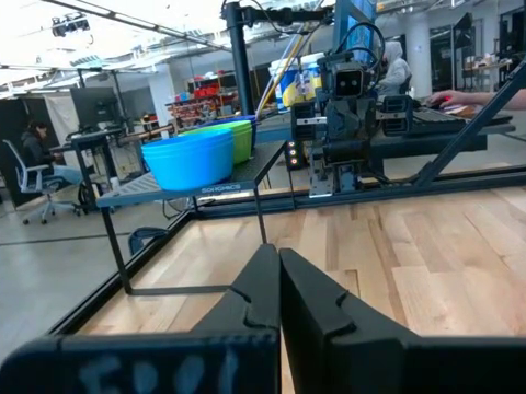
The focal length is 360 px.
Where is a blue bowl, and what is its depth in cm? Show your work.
Pixel: (189, 160)
Edges: (151, 170), (232, 154)
Span in pixels = √((232 − 151)² + (170 − 154)²) = 83 px
Actual span ≈ 10.7 cm
Depth = focal length × actual span / span in pixels = 360 × 10.7 / 83 = 46.4 cm
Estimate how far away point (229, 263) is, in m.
0.51
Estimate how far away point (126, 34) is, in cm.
446.1
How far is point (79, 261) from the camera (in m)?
2.94
